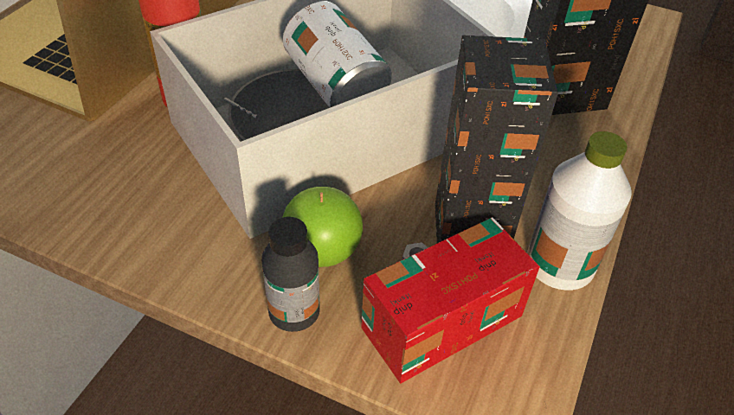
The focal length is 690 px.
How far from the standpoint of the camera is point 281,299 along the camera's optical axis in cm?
56.4

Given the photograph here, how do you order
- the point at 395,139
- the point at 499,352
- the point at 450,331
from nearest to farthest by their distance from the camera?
the point at 450,331 < the point at 499,352 < the point at 395,139

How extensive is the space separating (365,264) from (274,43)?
0.291 metres

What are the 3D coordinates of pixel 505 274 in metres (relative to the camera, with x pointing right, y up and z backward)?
(0.113, -0.054, -0.555)

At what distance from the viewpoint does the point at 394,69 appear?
85.3 cm

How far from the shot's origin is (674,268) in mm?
1668

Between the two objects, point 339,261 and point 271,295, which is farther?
point 339,261

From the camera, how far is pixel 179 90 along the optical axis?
2.224ft

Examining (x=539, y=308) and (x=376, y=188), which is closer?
(x=539, y=308)

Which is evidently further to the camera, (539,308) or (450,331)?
(539,308)

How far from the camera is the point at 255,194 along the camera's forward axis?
0.630 metres

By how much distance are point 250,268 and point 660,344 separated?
3.902 ft

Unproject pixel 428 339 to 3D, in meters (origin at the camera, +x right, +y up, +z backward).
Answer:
(0.048, -0.104, -0.538)

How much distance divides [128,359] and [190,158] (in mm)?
867

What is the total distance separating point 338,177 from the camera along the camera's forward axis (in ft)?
2.237

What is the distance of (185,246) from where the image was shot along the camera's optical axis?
65.9 cm

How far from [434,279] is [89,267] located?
1.065 feet

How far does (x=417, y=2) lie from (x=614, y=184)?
35.0 centimetres

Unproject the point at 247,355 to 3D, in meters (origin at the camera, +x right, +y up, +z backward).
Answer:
(-0.105, -0.131, -0.603)

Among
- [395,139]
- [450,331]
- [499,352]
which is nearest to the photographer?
[450,331]

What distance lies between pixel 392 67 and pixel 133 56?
12.10 inches

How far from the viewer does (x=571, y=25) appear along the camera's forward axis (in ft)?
2.347

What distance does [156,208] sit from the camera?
0.690 m
